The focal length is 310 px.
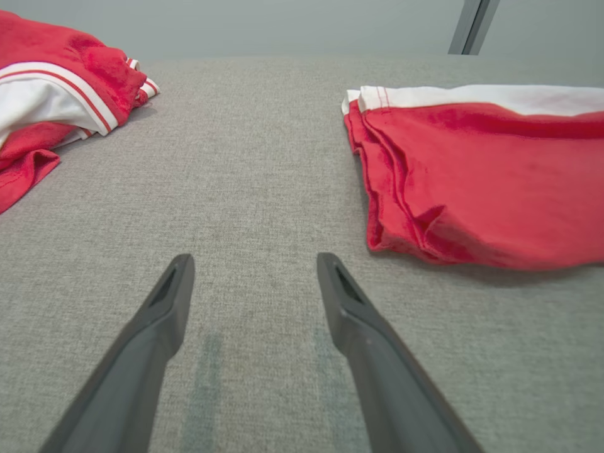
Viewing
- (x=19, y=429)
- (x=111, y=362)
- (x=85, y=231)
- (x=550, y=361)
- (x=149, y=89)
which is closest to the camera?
(x=111, y=362)

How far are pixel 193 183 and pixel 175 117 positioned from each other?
0.09 metres

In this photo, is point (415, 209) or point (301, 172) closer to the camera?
point (415, 209)

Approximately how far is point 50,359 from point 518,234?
8.60 inches

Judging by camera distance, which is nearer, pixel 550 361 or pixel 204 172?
pixel 550 361

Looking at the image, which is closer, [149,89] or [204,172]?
[204,172]

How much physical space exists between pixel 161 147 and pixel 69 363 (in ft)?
0.50

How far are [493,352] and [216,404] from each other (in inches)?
4.54

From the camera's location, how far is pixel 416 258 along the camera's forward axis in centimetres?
15.8

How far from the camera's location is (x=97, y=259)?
0.15 meters

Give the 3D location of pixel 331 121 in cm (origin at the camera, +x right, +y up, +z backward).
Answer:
(2.2, 7.9, -24.0)

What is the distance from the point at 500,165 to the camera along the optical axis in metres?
0.19

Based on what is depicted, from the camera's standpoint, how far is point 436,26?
24.68 inches

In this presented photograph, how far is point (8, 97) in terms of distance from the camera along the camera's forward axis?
7.20 inches

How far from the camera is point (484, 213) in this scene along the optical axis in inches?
6.29

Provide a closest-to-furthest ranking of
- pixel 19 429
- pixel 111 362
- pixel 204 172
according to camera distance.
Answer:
pixel 111 362, pixel 19 429, pixel 204 172

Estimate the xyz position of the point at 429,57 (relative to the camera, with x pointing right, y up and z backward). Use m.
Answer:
(0.139, 0.186, -0.361)

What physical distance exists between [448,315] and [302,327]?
0.212 ft

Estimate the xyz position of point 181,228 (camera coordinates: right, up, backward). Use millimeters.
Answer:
(-67, -1, -164)

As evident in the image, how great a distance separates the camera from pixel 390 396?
61 millimetres

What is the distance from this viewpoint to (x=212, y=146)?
216 mm

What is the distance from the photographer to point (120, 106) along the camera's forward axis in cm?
23.3

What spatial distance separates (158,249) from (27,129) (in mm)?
142
